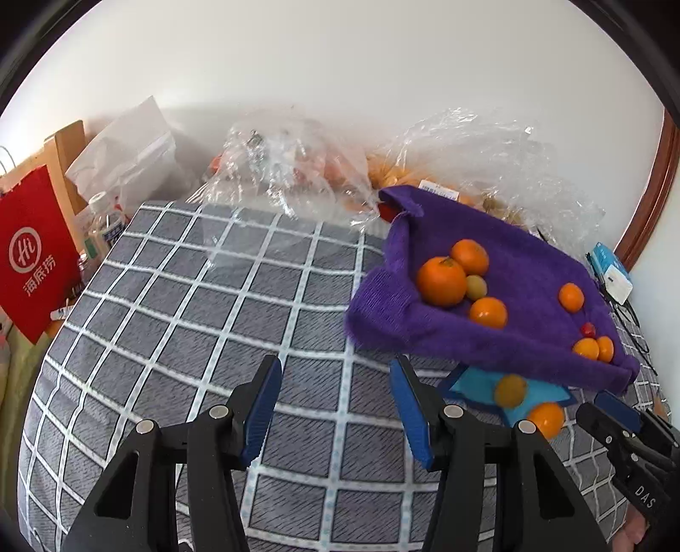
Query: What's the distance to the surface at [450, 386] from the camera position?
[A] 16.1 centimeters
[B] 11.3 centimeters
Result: [A] 16.1 centimeters
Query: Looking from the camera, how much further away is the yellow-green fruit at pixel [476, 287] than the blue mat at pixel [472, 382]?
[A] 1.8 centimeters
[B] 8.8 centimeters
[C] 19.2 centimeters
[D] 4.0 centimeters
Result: [D] 4.0 centimeters
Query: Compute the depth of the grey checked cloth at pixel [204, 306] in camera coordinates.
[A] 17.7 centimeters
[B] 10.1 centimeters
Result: [A] 17.7 centimeters
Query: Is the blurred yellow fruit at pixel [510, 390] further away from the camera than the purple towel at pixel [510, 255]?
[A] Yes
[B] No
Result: [B] No
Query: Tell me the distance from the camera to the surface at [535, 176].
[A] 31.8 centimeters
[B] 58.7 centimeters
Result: [A] 31.8 centimeters
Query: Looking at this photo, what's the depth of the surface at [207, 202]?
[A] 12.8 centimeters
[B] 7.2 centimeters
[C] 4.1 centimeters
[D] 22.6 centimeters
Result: [D] 22.6 centimeters
